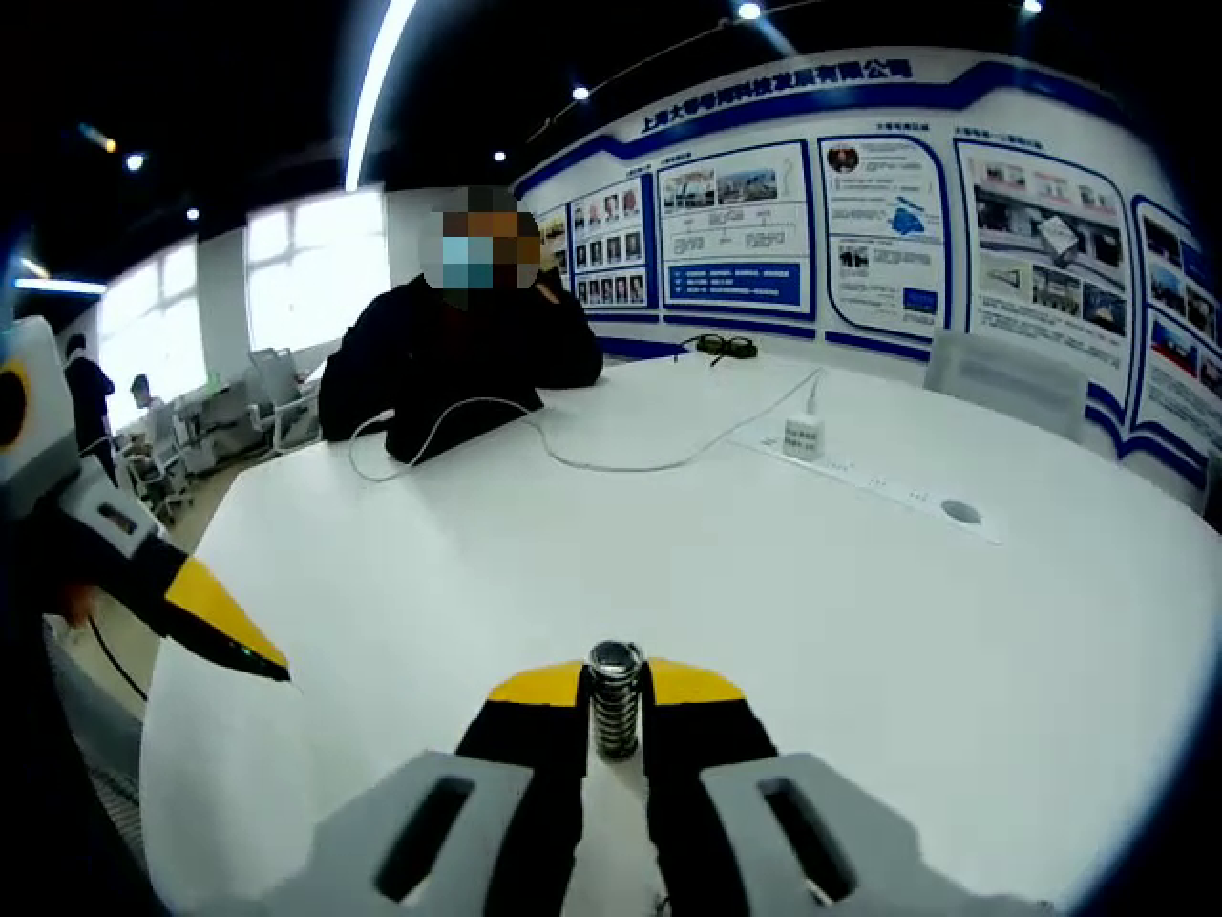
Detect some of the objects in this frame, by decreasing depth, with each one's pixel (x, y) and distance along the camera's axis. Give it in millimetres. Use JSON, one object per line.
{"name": "black glasses", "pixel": [718, 346], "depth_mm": 927}
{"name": "white power adapter", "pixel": [804, 432], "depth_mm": 347}
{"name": "white power strip", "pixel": [959, 512], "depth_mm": 253}

